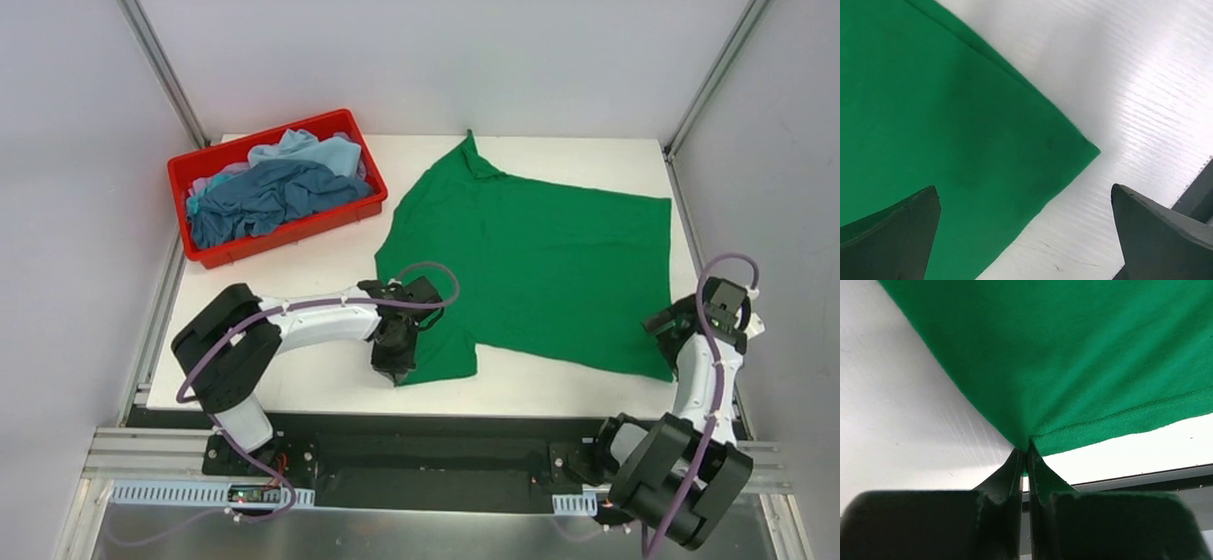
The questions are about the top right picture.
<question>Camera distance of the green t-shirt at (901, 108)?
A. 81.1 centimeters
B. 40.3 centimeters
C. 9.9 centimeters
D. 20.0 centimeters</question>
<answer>D. 20.0 centimeters</answer>
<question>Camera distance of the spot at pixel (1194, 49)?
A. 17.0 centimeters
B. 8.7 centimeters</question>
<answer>A. 17.0 centimeters</answer>
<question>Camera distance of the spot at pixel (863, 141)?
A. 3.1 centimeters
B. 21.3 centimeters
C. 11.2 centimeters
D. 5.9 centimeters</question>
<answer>B. 21.3 centimeters</answer>
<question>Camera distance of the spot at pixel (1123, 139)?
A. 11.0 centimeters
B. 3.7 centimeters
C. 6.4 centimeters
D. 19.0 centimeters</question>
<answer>D. 19.0 centimeters</answer>
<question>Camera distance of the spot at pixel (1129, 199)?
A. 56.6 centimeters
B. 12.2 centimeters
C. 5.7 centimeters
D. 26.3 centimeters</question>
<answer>B. 12.2 centimeters</answer>
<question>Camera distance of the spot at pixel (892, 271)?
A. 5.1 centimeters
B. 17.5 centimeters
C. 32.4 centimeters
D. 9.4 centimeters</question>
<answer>D. 9.4 centimeters</answer>
